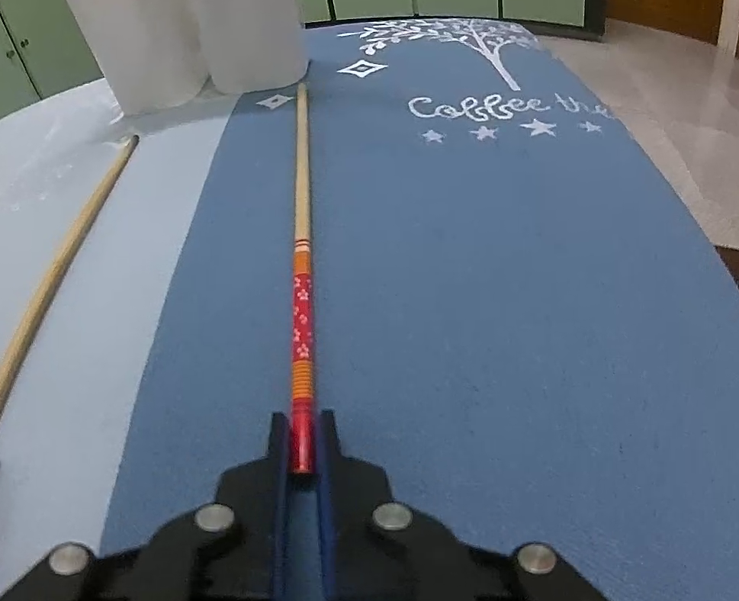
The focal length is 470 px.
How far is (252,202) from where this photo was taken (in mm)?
199

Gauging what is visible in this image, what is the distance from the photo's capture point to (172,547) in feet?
0.202

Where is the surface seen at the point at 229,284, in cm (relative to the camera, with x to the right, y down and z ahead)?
(-5.2, -0.6, 16.7)

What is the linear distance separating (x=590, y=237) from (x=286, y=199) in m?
0.127

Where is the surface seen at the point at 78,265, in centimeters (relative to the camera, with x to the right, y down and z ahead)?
(-13.3, -1.7, 18.5)

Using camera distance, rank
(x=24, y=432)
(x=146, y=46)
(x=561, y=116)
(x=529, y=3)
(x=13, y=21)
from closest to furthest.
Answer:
(x=24, y=432) < (x=561, y=116) < (x=146, y=46) < (x=13, y=21) < (x=529, y=3)

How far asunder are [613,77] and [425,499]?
1805 millimetres

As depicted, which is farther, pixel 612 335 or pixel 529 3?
pixel 529 3

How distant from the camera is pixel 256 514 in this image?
7.6 cm

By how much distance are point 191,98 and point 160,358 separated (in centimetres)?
22.4

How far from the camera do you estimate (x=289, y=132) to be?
23.7cm

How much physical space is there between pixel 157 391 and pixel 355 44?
29.6cm

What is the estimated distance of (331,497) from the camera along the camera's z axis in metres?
0.083

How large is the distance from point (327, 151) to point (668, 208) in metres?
0.164

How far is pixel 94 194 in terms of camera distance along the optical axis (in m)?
0.217

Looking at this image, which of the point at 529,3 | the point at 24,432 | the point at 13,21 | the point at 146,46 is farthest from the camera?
the point at 529,3

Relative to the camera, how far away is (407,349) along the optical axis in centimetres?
14.2

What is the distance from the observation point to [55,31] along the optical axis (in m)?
1.280

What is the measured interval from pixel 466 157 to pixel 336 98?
98 millimetres

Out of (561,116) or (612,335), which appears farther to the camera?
(561,116)

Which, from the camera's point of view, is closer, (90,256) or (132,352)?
(132,352)

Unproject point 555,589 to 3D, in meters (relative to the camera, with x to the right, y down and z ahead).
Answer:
(0.030, 0.043, 0.057)

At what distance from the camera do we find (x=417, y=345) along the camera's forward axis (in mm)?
143
